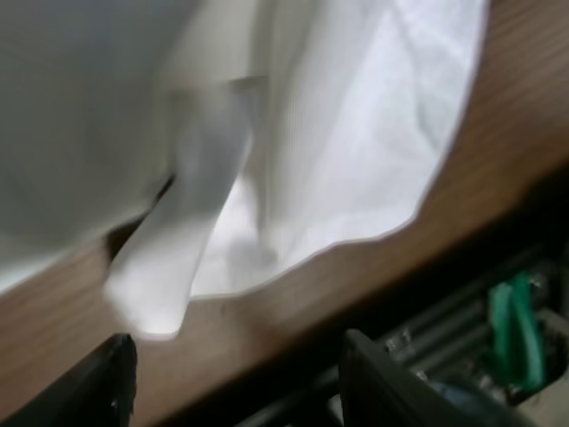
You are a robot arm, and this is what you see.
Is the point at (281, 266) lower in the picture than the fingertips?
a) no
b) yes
a
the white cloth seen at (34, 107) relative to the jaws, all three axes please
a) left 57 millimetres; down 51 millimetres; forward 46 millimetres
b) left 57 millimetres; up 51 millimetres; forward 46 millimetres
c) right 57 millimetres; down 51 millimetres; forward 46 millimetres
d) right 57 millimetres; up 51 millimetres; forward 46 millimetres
b
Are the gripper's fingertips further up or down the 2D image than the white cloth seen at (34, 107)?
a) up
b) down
b
